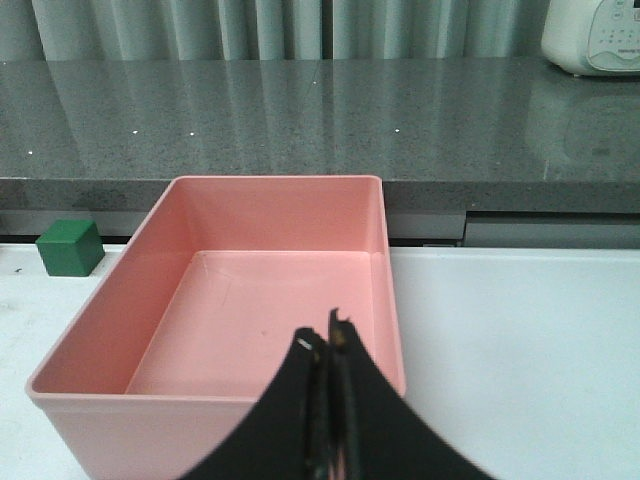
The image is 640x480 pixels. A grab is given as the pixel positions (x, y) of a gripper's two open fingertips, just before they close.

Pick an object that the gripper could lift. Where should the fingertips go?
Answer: [[37, 257], [100, 255]]

